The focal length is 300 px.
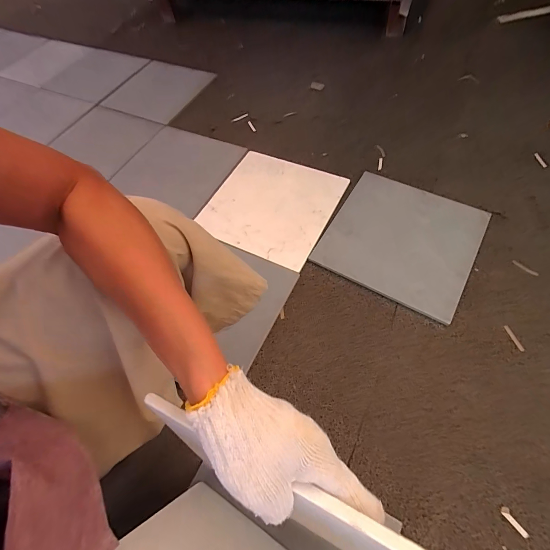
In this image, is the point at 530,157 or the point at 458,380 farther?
the point at 530,157

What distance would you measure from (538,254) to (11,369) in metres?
0.905

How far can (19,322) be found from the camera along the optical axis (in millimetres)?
288

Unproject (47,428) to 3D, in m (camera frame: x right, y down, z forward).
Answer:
(-0.227, 0.153, 0.302)

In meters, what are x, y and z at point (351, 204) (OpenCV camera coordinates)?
(0.187, -0.172, 0.742)

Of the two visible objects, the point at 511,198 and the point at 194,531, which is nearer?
the point at 194,531

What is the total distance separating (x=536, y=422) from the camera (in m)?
0.500

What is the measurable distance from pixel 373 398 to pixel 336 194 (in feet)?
1.600

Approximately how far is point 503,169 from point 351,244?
0.481m

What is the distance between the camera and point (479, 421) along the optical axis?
1.650 ft

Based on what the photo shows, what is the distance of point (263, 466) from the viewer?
0.184 m

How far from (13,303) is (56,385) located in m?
0.091

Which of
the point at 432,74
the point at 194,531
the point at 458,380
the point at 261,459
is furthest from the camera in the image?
the point at 432,74

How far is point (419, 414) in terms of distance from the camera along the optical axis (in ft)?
1.681

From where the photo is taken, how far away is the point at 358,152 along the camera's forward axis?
0.906 m

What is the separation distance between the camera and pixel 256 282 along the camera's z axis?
392mm

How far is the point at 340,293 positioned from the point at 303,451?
46.2 centimetres

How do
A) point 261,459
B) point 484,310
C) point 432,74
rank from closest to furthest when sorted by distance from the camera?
1. point 261,459
2. point 484,310
3. point 432,74

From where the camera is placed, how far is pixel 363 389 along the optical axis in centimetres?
54.2

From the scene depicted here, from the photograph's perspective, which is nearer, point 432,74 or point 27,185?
point 27,185

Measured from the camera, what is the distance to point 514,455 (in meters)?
0.479

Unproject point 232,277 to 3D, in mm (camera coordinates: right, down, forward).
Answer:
(-53, 3, 372)

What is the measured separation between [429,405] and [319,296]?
274mm
